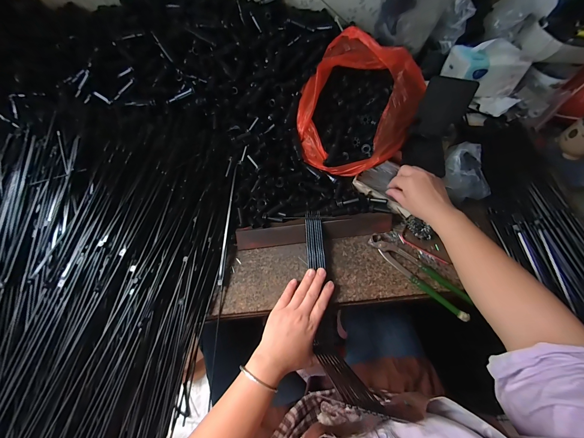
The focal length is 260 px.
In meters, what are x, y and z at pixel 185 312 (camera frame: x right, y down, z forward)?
(-0.163, 0.143, 0.397)

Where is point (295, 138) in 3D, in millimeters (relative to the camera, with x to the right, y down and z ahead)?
(8, -156, 504)

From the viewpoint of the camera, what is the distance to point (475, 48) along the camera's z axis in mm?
553

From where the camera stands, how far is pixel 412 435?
0.243m

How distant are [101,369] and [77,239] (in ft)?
0.618

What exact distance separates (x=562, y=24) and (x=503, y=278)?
64.3 cm

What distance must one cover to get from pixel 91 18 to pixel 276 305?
679mm

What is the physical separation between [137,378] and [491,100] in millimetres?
885

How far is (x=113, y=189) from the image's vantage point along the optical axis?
0.418 meters

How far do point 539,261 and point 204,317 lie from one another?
22.58 inches

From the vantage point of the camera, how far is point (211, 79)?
0.530 meters

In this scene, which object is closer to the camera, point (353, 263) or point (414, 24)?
point (353, 263)

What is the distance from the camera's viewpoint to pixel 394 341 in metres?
0.557

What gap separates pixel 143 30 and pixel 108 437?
0.674 meters

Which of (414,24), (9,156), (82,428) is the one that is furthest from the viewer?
(414,24)

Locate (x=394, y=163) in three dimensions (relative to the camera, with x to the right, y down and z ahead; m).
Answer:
(0.206, -0.112, 0.523)

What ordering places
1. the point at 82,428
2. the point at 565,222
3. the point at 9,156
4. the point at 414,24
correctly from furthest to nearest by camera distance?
the point at 414,24
the point at 565,222
the point at 9,156
the point at 82,428

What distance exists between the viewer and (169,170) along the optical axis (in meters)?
0.442

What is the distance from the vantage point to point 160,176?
438mm

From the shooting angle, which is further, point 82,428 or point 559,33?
point 559,33

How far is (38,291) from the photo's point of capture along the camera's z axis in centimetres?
36.0

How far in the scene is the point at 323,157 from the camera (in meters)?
0.500

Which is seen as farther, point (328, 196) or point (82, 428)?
point (328, 196)
